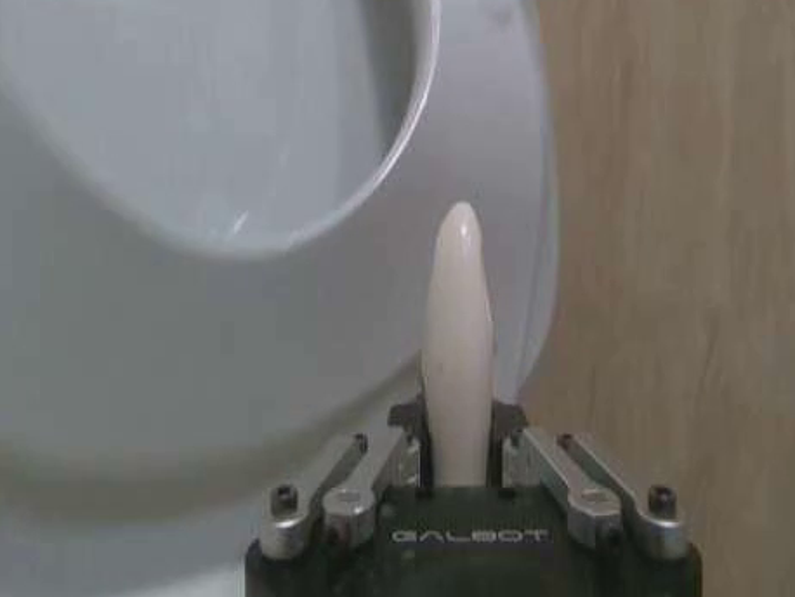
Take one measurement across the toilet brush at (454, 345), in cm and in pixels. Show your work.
Physical span: about 2.2 cm
Edge pixels: (424, 345), (493, 345)
Span in the image = 493 - 424 = 69 px
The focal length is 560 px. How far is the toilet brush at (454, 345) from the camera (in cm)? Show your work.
Distance from the camera = focal length * physical span / span in the image = 560 * 2.2 / 69 = 17.9 cm
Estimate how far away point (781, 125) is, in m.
0.53
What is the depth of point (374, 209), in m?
0.25
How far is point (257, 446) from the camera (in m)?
0.24
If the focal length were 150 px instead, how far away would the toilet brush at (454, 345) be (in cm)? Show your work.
Distance from the camera = focal length * physical span / span in the image = 150 * 2.2 / 69 = 4.8 cm
